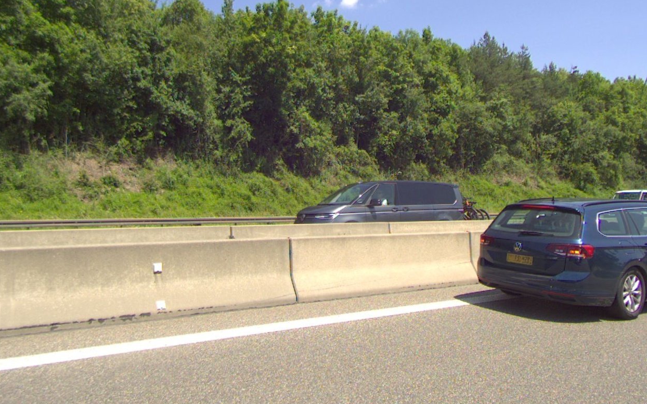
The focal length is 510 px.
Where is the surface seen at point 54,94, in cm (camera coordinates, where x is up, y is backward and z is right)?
(696, -3357, -1813)

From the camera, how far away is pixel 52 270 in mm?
5324

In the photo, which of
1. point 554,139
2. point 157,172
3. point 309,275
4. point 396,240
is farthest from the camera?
point 554,139

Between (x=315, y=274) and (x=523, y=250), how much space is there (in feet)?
8.84

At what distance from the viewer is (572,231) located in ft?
20.2

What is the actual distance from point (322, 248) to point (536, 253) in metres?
2.73

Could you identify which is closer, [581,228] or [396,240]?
[581,228]

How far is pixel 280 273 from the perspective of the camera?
267 inches

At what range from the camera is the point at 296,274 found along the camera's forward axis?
22.7ft

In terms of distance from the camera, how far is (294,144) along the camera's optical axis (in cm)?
4087

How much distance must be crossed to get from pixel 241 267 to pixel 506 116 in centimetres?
5210

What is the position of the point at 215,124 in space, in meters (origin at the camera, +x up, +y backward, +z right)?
(5.51, -37.28, -8.00)

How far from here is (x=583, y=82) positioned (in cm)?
6708

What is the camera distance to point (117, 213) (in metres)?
26.8

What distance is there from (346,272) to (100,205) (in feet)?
83.1

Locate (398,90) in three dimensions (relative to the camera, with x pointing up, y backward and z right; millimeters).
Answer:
(10111, -48339, 6988)

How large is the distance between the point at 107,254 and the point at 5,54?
96.0 feet

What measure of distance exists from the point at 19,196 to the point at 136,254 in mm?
26307

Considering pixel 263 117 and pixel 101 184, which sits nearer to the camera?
pixel 101 184

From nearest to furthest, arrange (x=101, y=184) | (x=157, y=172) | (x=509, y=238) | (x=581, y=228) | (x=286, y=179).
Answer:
(x=581, y=228), (x=509, y=238), (x=101, y=184), (x=157, y=172), (x=286, y=179)

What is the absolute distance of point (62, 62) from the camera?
3035 centimetres

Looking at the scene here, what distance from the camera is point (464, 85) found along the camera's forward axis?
171 ft

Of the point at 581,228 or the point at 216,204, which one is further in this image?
the point at 216,204
